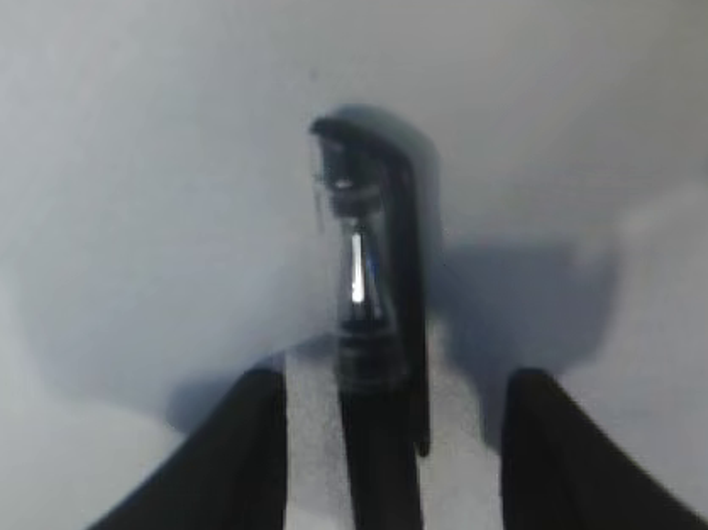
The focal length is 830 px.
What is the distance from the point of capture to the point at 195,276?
114mm

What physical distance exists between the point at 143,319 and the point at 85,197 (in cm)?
1.8

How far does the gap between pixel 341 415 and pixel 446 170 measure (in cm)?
3.8

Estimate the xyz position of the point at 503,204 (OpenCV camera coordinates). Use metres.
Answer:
(0.020, -0.008, 0.113)

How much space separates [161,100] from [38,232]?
2.4cm

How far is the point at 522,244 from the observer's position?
115mm

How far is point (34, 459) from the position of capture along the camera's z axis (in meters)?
0.12

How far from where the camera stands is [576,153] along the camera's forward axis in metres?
0.11

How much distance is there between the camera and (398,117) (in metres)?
0.11

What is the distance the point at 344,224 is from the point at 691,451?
0.213ft

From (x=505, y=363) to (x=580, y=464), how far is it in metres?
0.03

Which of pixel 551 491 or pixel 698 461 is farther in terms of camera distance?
pixel 698 461

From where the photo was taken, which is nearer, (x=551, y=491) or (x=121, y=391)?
(x=551, y=491)

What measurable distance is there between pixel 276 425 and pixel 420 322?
0.076ft

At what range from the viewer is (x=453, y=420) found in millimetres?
124

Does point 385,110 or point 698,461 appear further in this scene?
point 698,461

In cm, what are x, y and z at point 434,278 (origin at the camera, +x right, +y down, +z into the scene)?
(1.1, 0.2, 11.6)

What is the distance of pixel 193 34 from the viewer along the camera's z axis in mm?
103

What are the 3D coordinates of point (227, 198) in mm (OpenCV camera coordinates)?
(-17, -9, 110)

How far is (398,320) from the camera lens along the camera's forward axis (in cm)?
11.2

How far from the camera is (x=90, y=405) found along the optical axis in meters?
0.12
